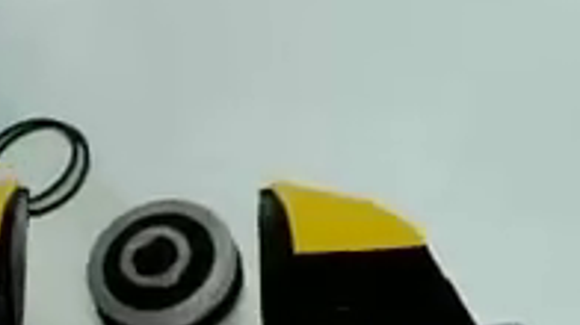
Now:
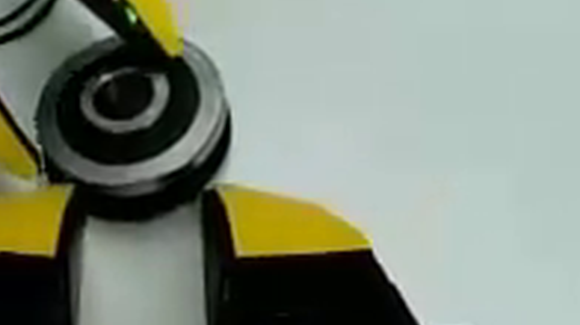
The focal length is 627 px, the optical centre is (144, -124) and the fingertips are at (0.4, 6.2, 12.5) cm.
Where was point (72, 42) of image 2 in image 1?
[108, 211]
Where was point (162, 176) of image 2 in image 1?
[190, 319]
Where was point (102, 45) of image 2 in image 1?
[134, 213]
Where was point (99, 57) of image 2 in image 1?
[132, 222]
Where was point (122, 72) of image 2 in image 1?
[152, 234]
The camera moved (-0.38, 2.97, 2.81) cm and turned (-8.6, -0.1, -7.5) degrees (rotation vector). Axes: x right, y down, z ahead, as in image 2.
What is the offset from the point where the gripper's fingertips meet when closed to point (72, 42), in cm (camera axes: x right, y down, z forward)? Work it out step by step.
Match in image 1: (108, 211)
Lens distortion: too large to triangulate
Depth by eye ≈ 17.0 cm
Right of the camera = (x − centre x) × depth / focal length = (72 − 144) × 17.0 / 627 = -2.0 cm
Down from the camera = (y − centre y) × depth / focal length = (42 − (-124)) × 17.0 / 627 = 4.5 cm
Offset = (right, down, depth) − fingertips = (-2.0, 4.5, 17.0) − (0.4, 6.2, 12.5) = (-2.4, -1.7, 4.5) cm
Between the fingers? no
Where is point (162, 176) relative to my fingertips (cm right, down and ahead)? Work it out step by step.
Match in image 1: (190, 319)
Lens distortion: too large to triangulate
Depth by eye ≈ 11.4 cm
Right of the camera ≈ 0.4 cm
Down from the camera ≈ 5.9 cm
Offset = (right, down, depth) − fingertips = (0.4, 5.9, 11.4) − (0.4, 6.2, 12.5) = (0.0, -0.3, -1.1) cm
Between the fingers? yes
